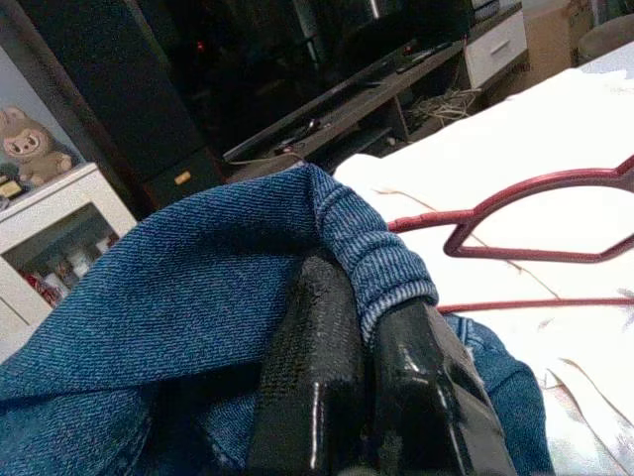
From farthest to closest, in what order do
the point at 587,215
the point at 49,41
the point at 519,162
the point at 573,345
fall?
the point at 49,41 > the point at 519,162 > the point at 587,215 > the point at 573,345

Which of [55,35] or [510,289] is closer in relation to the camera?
[510,289]

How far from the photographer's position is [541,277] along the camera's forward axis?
321 mm

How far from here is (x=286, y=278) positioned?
0.307 ft

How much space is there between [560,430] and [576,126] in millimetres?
477

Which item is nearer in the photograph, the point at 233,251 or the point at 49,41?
the point at 233,251

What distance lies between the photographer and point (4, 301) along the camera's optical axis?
3.532 feet

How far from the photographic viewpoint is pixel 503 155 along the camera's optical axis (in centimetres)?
56.2

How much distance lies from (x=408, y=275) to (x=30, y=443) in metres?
0.079

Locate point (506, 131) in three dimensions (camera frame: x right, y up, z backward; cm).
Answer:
(29.3, 17.0, -62.8)

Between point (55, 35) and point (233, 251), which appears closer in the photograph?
point (233, 251)

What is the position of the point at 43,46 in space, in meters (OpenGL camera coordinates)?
(-0.734, 0.511, -1.055)

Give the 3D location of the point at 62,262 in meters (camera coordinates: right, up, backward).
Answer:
(-0.791, -0.071, -1.224)

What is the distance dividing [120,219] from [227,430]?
4.040 ft

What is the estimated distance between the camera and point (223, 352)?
0.089m

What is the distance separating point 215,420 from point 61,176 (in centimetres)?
137.9

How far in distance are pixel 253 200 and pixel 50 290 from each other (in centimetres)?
135.9

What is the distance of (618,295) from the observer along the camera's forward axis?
27.6 centimetres

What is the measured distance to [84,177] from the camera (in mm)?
1111

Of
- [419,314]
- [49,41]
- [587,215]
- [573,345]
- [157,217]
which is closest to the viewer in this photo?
[419,314]

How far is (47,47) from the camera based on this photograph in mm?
1038

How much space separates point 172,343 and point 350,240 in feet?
0.143

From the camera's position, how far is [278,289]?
9.3 centimetres
